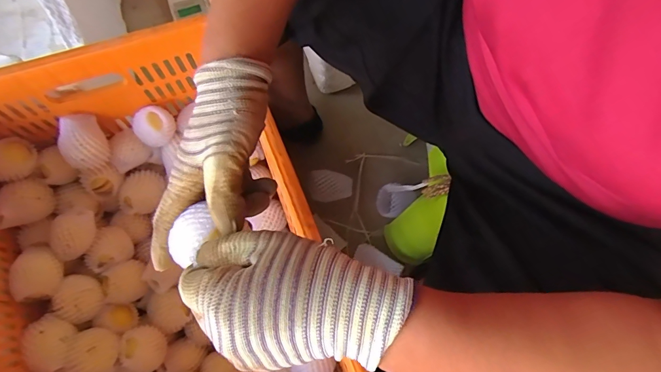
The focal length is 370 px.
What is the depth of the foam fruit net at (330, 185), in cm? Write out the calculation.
Edge pixels: (307, 186), (352, 185)
True size ~ 8.4 cm
Size in pixels = sqrt((352 - 307)**2 + (186 - 185)**2) = 45 px
Distance from the camera = focal length * true size / size in pixels = 370 * 8.4 / 45 = 69.1 cm
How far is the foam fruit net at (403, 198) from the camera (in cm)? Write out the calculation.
Edge pixels: (386, 217), (425, 181)
True size ~ 9.2 cm
Size in pixels = sqrt((425 - 386)**2 + (217 - 181)**2) = 53 px
Distance from the camera = focal length * true size / size in pixels = 370 * 9.2 / 53 = 64.2 cm
